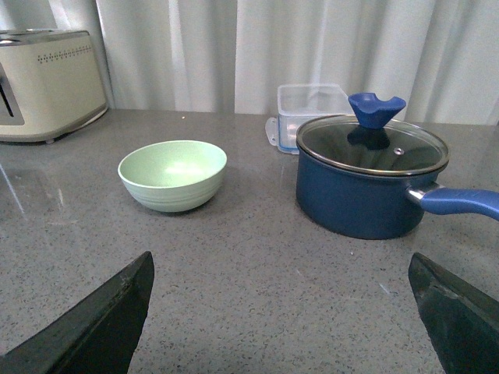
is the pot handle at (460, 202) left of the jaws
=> no
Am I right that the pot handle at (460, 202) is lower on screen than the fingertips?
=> No.
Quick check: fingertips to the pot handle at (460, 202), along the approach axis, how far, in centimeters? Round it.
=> 15 centimeters ahead.
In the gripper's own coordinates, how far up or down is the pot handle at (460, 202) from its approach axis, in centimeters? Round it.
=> Move 7 centimeters down.
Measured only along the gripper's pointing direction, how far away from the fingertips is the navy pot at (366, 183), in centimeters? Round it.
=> About 19 centimeters.
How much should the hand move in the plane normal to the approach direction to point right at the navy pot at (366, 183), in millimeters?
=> You'd move 106 millimeters right and 77 millimeters down.
